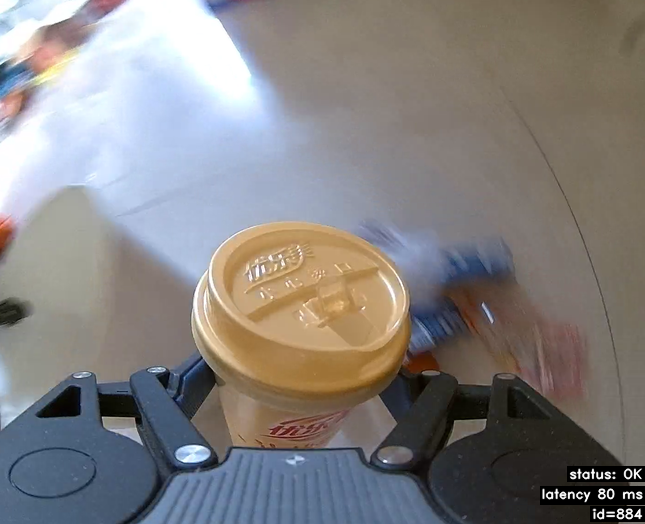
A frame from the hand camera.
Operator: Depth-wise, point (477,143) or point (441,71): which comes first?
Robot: Point (477,143)
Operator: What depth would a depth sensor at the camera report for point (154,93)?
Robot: About 82.9 cm
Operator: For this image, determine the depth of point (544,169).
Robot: About 45.6 cm
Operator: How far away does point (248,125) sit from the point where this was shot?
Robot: About 65.4 cm
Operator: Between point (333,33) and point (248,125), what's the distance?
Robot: About 35.0 cm
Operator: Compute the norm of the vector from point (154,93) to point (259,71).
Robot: About 35.8 cm
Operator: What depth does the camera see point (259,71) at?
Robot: About 72.4 cm
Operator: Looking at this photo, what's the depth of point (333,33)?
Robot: About 71.9 cm
